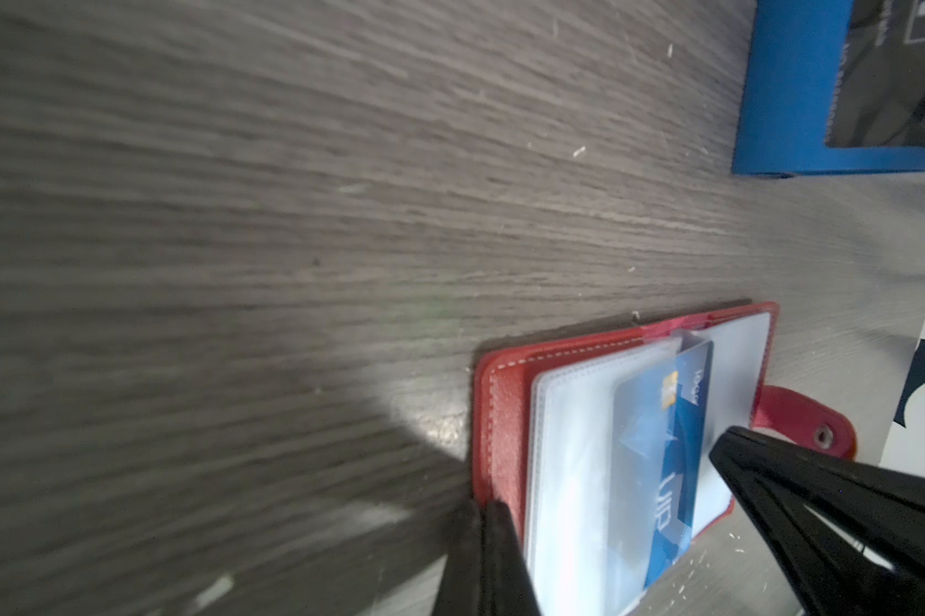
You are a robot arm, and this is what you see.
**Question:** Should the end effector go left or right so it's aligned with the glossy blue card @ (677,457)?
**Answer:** Right.

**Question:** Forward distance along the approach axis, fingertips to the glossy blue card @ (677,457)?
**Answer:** 3 cm.

